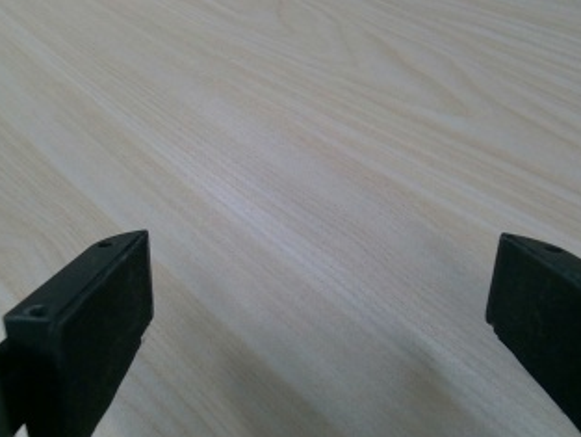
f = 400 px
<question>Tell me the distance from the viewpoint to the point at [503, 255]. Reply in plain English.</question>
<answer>Roughly 3.5 inches from the viewpoint.</answer>
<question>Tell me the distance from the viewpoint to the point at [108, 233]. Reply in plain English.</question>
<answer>Roughly 5.7 inches from the viewpoint.</answer>
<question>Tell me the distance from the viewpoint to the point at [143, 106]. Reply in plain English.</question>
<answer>Roughly 7.0 inches from the viewpoint.</answer>
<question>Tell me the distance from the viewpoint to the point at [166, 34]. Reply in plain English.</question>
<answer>Roughly 8.1 inches from the viewpoint.</answer>
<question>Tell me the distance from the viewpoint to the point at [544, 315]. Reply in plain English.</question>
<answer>Roughly 3.0 inches from the viewpoint.</answer>
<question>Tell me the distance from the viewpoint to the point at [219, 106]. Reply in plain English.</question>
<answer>Roughly 7.0 inches from the viewpoint.</answer>
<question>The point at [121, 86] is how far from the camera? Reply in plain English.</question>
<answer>I'd say 7.3 inches.</answer>
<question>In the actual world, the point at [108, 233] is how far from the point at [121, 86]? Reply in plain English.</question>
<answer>It's about 3.1 inches.</answer>
